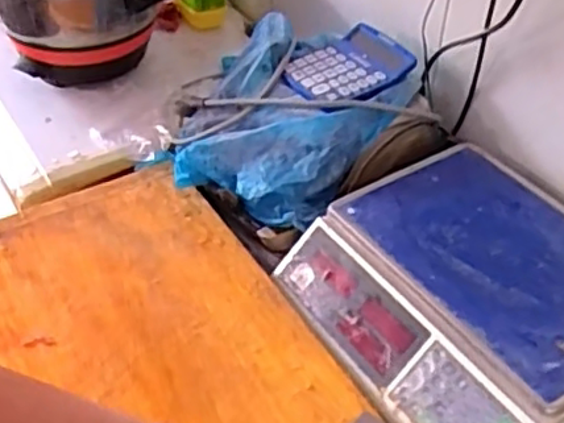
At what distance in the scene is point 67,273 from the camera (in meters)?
0.899

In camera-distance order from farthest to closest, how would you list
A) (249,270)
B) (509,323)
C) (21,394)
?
1. (249,270)
2. (509,323)
3. (21,394)

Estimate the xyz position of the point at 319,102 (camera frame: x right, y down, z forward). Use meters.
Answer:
(0.046, -0.138, 0.952)

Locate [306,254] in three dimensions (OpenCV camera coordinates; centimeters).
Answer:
(2.7, 5.1, 90.4)

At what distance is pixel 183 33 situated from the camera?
1333mm

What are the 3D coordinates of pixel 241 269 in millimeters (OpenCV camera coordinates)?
(-49, 68, 898)

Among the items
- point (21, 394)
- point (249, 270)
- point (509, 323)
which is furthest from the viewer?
point (249, 270)

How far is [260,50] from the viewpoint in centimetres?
101.9

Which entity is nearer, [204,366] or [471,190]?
[204,366]

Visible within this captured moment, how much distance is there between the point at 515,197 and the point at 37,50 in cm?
70.9

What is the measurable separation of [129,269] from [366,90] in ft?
1.234

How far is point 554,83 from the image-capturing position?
909 mm

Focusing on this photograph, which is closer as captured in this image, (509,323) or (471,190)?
(509,323)

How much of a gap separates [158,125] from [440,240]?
1.483 ft

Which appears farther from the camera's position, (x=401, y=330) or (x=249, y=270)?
(x=249, y=270)

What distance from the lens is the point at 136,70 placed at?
1.232 meters

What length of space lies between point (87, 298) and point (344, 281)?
0.973 feet

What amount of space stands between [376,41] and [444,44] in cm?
9.3

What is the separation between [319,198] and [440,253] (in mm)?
163

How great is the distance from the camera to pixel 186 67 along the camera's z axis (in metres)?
1.268

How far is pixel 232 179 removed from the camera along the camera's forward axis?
96.4 cm

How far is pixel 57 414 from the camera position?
328mm

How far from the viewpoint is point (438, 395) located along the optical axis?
2.507 ft
